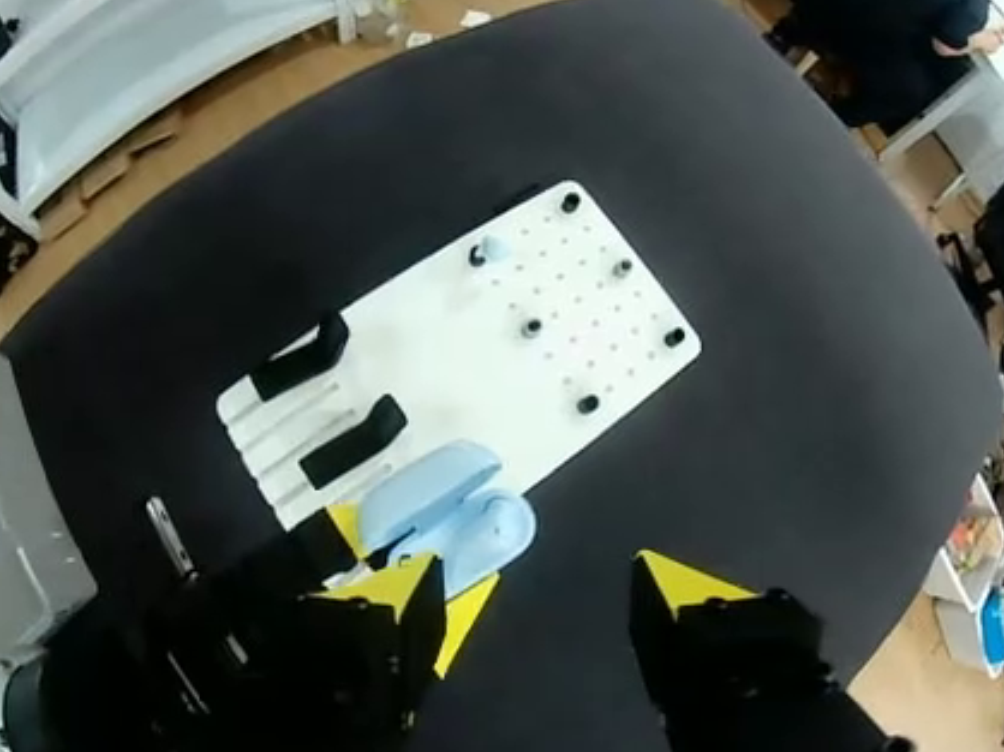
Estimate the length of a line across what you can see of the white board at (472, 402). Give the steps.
True span: about 15.8 cm
Edge pixels: (395, 279), (527, 489)
Span in pixels = sqrt((527 - 395)^2 + (489 - 279)^2) = 248 px
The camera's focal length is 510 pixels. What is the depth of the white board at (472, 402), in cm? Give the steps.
Distance from the camera = focal length * true span / span in pixels = 510 * 15.8 / 248 = 32.5 cm
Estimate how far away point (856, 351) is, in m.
0.398
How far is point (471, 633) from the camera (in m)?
0.283
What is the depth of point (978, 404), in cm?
43.8
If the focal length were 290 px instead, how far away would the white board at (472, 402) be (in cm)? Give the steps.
Distance from the camera = focal length * true span / span in pixels = 290 * 15.8 / 248 = 18.5 cm
